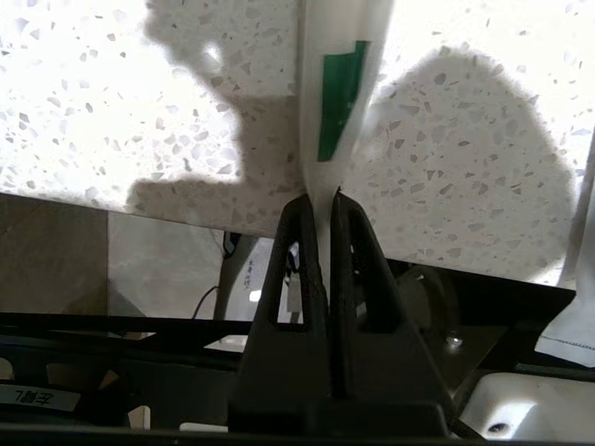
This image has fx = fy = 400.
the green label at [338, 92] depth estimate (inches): 4.6
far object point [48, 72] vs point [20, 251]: point [20, 251]
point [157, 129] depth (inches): 4.8
